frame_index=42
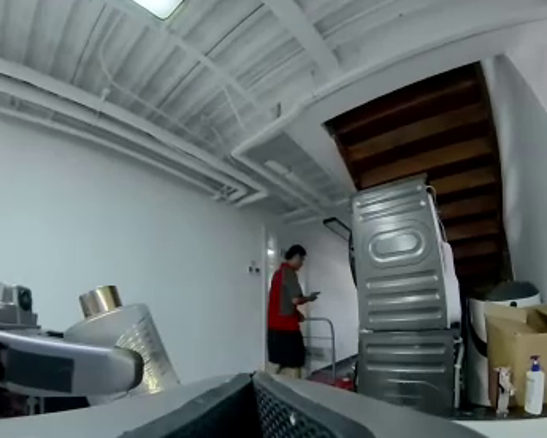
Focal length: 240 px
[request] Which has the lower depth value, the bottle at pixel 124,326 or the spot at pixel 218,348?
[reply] the bottle at pixel 124,326
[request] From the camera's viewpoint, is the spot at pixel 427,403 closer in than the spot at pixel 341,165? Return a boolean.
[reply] true
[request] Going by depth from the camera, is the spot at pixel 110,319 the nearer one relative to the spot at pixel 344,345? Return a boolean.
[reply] true
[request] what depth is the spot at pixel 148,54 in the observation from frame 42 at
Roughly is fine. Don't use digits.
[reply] five feet
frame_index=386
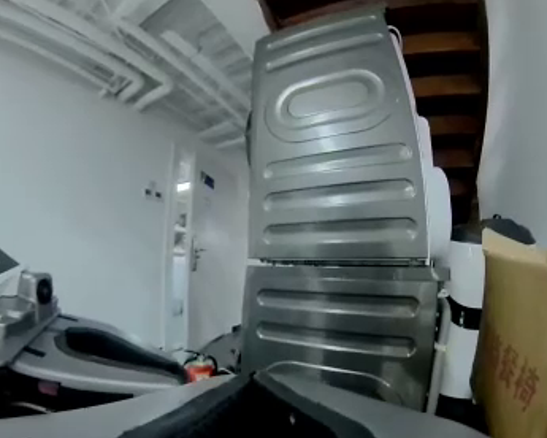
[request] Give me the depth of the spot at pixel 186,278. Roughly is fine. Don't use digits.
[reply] seven feet
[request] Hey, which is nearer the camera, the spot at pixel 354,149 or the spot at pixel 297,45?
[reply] the spot at pixel 354,149
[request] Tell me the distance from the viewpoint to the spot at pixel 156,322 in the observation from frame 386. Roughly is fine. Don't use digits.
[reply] six feet
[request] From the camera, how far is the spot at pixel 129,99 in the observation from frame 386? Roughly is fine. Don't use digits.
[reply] six feet
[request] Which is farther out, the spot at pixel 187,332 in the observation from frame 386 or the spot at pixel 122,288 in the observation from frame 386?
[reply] the spot at pixel 187,332 in the observation from frame 386
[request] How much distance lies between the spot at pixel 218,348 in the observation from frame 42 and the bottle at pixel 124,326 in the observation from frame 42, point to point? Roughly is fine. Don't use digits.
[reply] seven feet
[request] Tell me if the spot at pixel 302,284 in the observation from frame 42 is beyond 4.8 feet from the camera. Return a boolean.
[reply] true
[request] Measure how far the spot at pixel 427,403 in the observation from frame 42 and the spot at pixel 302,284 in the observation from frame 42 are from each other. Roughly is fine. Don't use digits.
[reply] eight feet
